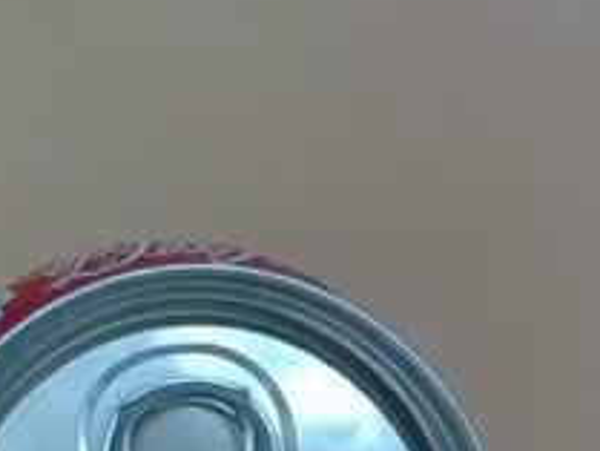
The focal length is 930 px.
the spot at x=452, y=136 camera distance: 216 mm
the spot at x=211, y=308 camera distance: 86 mm
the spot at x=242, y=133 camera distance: 212 mm
